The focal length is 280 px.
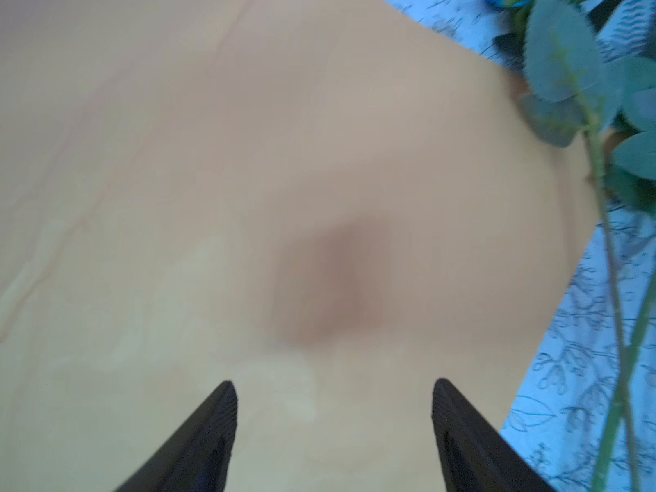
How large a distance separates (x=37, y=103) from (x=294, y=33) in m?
0.19

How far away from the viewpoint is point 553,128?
0.15 meters

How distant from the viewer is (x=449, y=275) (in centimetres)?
16.1

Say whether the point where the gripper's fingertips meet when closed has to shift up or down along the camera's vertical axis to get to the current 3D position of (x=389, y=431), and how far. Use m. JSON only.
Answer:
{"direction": "down", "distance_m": 0.046}

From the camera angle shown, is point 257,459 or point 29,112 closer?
point 257,459

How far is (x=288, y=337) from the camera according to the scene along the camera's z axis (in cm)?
16.3

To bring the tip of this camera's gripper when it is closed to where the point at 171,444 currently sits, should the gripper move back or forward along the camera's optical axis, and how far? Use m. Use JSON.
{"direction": "back", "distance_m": 0.026}

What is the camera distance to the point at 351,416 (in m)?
0.15

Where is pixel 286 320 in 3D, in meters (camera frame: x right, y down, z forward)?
(-0.024, 0.041, 0.164)

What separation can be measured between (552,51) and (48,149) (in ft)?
1.05

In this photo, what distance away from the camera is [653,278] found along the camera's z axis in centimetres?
15.2

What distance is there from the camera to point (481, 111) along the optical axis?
0.17m

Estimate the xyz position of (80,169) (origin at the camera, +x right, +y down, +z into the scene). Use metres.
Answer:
(-0.166, -0.048, 0.189)

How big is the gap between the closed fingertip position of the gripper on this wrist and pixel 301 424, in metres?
0.08

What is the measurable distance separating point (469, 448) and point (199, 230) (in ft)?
0.55

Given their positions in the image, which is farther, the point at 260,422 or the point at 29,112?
the point at 29,112

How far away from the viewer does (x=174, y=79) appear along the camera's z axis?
0.636ft

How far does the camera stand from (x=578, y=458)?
0.14 meters

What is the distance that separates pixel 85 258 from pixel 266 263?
0.12 meters

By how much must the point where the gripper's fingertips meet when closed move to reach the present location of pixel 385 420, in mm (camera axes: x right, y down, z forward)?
(30, 41, 57)

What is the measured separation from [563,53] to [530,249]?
0.10 meters

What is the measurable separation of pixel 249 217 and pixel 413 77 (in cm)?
13.9

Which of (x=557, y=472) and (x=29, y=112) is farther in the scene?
(x=29, y=112)

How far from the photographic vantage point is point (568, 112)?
145 millimetres

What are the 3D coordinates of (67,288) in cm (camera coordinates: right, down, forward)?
(-16.2, 2.4, 17.7)
